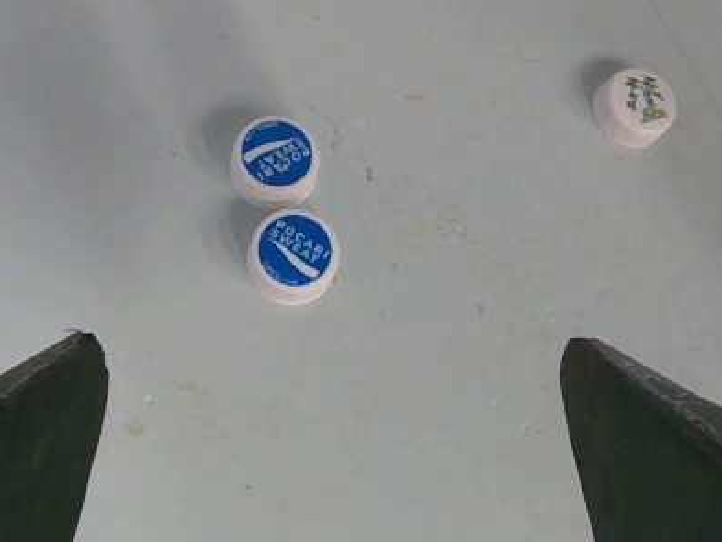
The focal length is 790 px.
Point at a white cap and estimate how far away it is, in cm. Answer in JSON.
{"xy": [634, 98], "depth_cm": 30.3}
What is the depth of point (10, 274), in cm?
25.5
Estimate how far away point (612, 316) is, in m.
0.288
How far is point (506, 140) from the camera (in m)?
0.301
